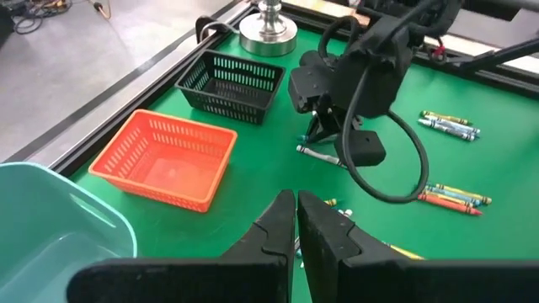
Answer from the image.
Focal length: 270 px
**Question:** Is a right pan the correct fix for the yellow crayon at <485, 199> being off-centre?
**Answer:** Yes.

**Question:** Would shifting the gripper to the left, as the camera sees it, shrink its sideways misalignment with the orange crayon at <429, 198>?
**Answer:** No.

